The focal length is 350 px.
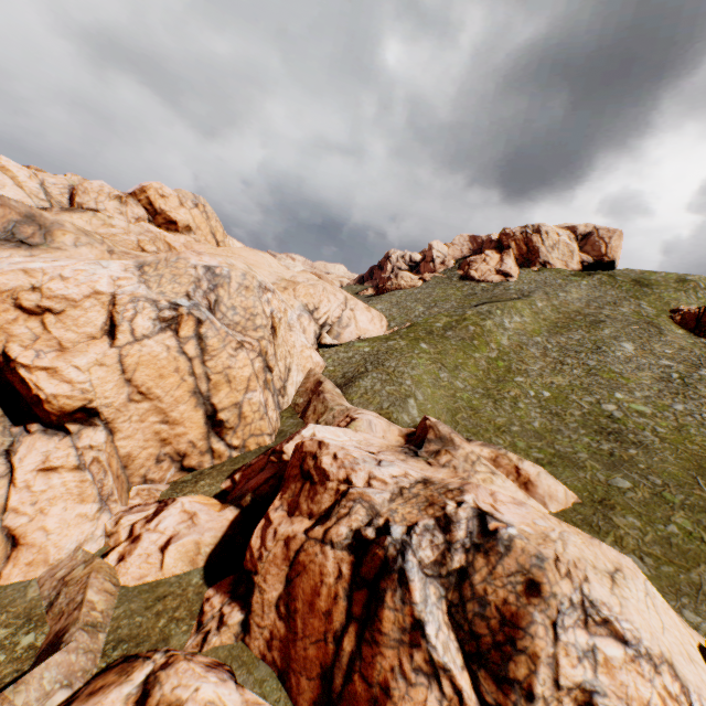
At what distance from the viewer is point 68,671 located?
12367mm

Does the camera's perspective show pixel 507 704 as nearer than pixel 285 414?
Yes

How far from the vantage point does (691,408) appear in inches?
1353

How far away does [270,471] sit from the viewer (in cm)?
2156

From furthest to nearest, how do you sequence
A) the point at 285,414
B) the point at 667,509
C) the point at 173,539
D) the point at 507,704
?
the point at 285,414 → the point at 667,509 → the point at 173,539 → the point at 507,704

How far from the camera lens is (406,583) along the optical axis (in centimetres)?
1188

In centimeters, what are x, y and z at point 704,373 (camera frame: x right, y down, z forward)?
(4056, 236, 4075)

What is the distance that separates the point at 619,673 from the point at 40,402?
88.2 feet

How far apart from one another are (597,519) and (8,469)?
111 ft

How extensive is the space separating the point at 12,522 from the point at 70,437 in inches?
175

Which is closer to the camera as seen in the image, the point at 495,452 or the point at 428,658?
the point at 428,658

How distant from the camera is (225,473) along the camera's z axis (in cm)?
2489

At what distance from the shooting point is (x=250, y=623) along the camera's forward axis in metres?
14.2

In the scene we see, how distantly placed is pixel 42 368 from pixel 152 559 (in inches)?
460

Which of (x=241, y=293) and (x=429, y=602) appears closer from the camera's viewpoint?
(x=429, y=602)

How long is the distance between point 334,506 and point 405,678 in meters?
6.30

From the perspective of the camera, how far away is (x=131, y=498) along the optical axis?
22.1 metres

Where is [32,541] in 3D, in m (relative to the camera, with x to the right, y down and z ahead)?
(-15.83, 9.29, 17.44)

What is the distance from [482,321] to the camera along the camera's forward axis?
51.5 m

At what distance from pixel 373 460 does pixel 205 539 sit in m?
9.89

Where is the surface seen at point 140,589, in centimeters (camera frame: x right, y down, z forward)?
(-983, 1096, 1634)

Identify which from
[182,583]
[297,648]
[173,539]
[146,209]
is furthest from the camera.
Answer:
[146,209]

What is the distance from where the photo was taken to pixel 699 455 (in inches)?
1084
